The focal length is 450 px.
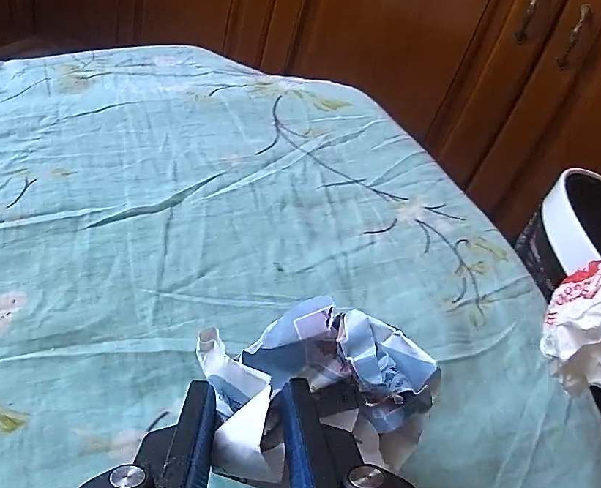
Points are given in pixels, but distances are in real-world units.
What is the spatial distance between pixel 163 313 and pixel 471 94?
25.23 inches

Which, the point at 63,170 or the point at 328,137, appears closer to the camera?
the point at 63,170

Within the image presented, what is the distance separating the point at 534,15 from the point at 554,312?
22.27 inches

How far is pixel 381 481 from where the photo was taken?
7.5cm

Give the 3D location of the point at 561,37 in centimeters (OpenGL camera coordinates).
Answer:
(38.4, 30.0, -52.4)

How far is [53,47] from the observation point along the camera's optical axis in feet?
3.875

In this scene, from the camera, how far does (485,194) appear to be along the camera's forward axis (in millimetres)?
730

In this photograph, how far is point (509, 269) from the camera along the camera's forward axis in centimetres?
25.1

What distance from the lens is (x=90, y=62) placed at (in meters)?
0.419

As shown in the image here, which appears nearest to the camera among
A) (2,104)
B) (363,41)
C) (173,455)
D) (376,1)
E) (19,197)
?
(173,455)

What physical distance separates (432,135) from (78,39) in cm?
102.0

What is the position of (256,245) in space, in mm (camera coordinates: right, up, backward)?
(-21, -1, -217)

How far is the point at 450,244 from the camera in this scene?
0.833ft

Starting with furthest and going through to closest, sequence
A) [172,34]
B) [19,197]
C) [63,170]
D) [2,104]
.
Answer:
1. [172,34]
2. [2,104]
3. [63,170]
4. [19,197]

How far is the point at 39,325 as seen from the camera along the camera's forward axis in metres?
0.155

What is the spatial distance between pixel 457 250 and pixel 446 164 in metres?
0.539

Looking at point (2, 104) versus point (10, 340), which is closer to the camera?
point (10, 340)

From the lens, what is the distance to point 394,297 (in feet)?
0.711

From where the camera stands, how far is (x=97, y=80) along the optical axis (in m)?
0.385

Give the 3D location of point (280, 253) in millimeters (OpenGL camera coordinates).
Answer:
(-10, -5, -217)

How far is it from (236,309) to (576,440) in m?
0.185

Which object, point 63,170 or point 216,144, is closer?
point 63,170

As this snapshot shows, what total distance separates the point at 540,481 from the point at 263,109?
280 mm
